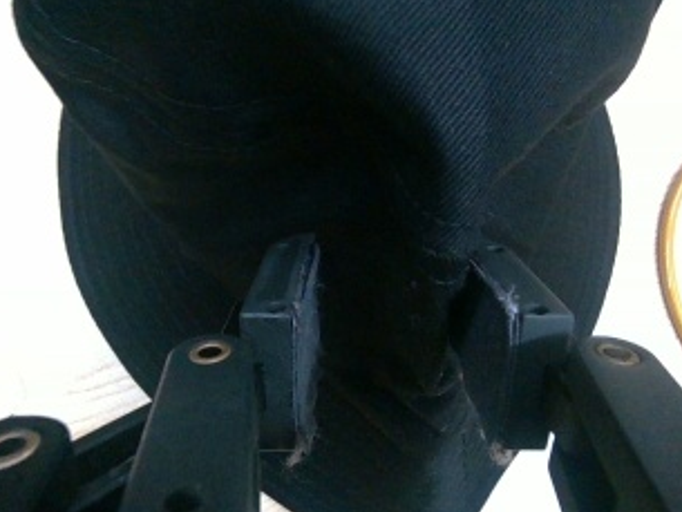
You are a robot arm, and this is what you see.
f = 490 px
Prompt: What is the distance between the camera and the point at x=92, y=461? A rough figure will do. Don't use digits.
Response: six centimetres

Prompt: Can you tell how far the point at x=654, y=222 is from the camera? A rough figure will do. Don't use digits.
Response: twenty-two centimetres

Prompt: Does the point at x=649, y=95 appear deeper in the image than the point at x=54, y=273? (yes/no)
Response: yes

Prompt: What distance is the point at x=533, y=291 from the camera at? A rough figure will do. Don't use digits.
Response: eight centimetres

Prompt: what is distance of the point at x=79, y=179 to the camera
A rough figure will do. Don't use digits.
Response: twenty-one centimetres

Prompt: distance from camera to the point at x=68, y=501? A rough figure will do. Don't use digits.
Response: six centimetres

